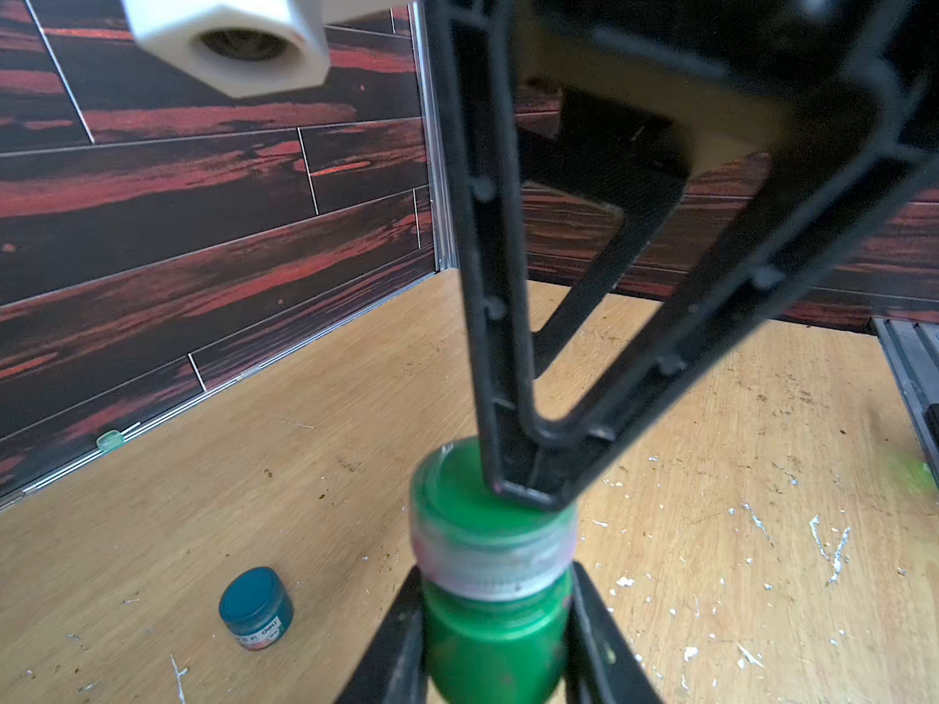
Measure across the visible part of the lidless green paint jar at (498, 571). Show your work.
Real span ≈ 2.7 cm
Edge pixels: (421, 571), (568, 571)
Span in pixels = 568 - 421 = 147 px
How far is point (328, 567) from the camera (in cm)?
28.8
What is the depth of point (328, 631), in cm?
25.2
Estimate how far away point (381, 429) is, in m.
0.413
